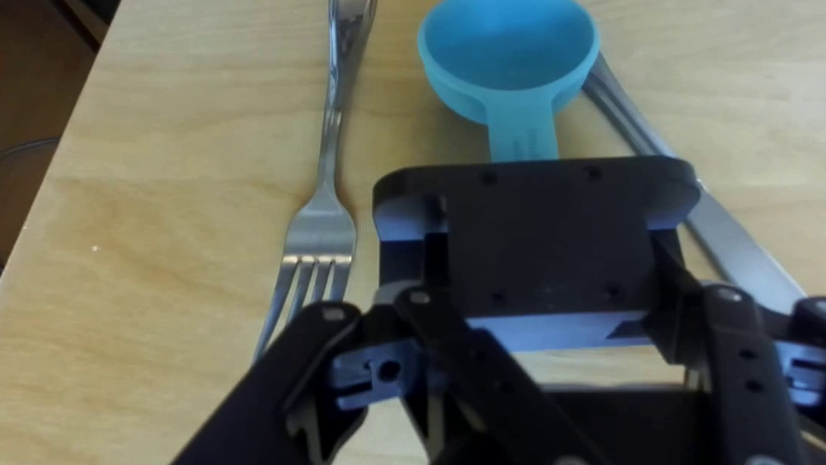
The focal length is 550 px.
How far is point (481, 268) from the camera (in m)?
0.143
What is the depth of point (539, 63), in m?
0.227
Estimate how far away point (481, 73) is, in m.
0.229
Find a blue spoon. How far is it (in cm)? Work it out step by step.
Pixel: (508, 39)
Edges: (418, 34), (575, 96)
Size in pixels = √((575 − 418)² + (96 − 34)²) = 169 px
Actual size ≈ 6.6 cm
Depth = focal length × actual size ÷ size in pixels = 550 × 6.6 ÷ 169 = 21.5 cm
